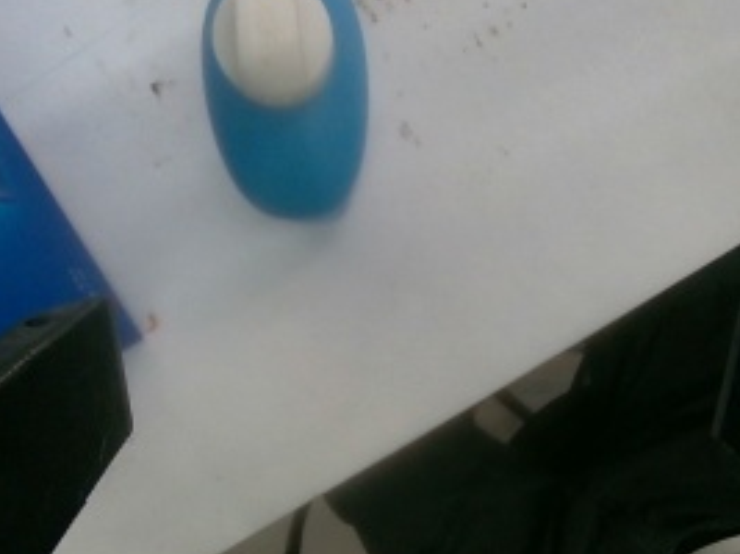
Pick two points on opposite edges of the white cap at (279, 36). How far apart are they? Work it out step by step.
Physical size ≈ 3.1 cm
Opposite edges: (214, 36), (331, 36)
Size in pixels = 331 − 214 = 117 px
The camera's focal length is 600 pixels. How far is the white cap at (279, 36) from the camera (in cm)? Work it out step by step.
Depth = focal length × physical size / size in pixels = 600 × 3.1 / 117 = 15.9 cm
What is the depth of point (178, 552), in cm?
38.0
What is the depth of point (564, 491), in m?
0.511
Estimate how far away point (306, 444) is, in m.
0.373
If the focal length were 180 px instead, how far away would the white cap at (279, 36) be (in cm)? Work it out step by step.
Depth = focal length × physical size / size in pixels = 180 × 3.1 / 117 = 4.8 cm
